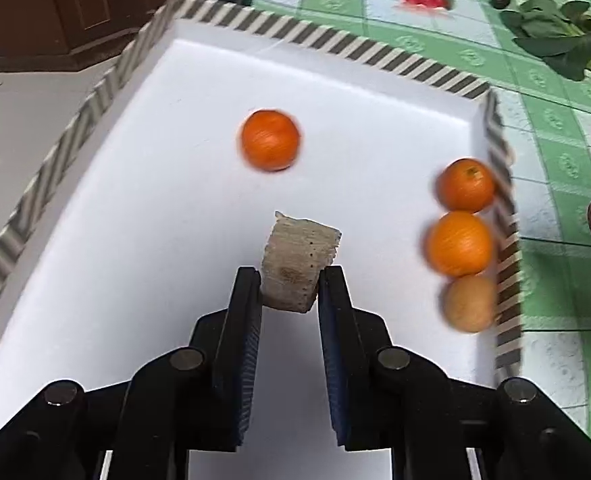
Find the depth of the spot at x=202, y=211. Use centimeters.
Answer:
It's about 20.4 cm away.
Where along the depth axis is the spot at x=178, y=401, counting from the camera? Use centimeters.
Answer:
Depth: 7.2 cm.
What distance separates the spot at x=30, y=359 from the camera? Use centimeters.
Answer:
Somewhere near 15.3 cm.
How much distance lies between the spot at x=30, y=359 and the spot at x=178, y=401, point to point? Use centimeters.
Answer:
Around 12.7 cm.
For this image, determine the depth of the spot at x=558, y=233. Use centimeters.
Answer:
Around 23.4 cm.
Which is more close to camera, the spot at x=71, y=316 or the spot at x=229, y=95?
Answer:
Closer: the spot at x=71, y=316
